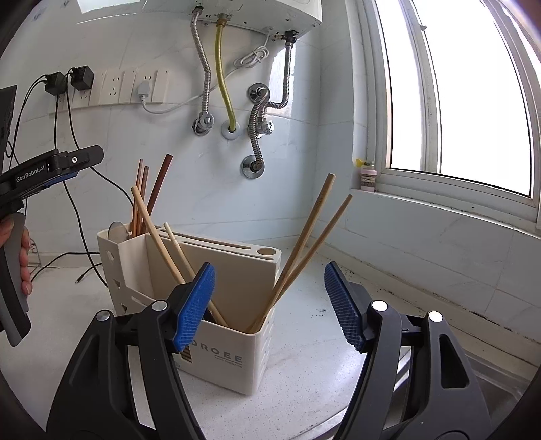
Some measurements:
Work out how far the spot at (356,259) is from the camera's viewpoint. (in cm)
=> It's 50.8cm away.
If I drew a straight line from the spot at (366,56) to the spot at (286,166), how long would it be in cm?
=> They're about 45.9cm apart.
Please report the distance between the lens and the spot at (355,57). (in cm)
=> Around 45.1cm.
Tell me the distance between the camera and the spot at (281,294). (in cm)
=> The camera is 17.6cm from the spot at (281,294).
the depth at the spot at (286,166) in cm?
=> Approximately 59.5cm.
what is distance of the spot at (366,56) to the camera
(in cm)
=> Looks like 45.8cm.
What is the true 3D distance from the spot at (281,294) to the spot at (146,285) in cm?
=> I get 16.6cm.
